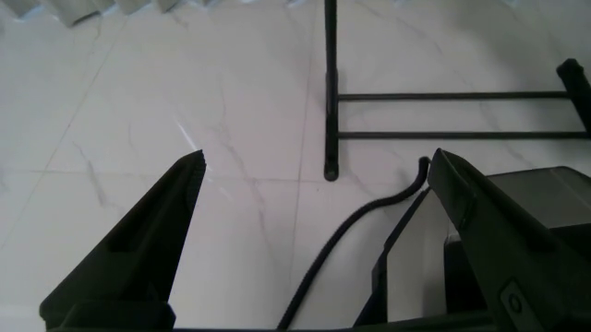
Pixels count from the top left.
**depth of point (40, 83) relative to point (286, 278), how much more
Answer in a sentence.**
I'd say 41.5 cm.

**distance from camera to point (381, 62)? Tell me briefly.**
101.3 cm from the camera.

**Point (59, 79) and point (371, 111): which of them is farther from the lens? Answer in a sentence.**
It would be point (59, 79).

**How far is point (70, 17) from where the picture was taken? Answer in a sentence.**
It's 124.4 cm away.

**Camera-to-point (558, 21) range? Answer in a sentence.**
The camera is 101.8 cm from point (558, 21).

